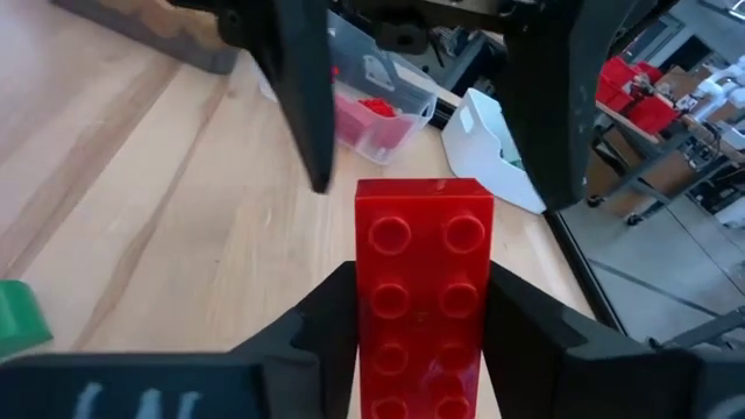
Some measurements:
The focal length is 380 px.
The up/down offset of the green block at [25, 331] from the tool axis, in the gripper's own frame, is 5 centimeters down.
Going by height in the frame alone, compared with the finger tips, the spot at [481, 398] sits lower.
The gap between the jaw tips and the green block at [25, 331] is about 18 centimeters.
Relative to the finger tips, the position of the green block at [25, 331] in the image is lower.
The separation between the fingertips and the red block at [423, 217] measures 3 centimeters.
